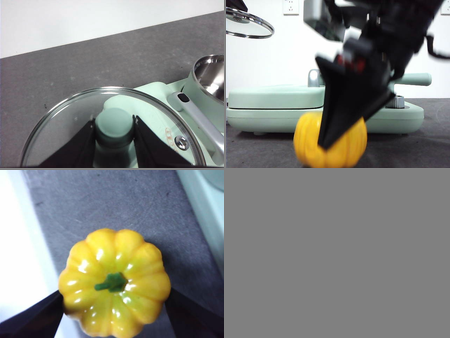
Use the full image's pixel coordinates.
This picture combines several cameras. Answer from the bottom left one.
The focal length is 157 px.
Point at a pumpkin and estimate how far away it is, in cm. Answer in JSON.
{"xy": [114, 281], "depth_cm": 9.3}
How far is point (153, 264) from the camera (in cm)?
9.7
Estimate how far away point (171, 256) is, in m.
0.16
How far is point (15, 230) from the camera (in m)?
0.18
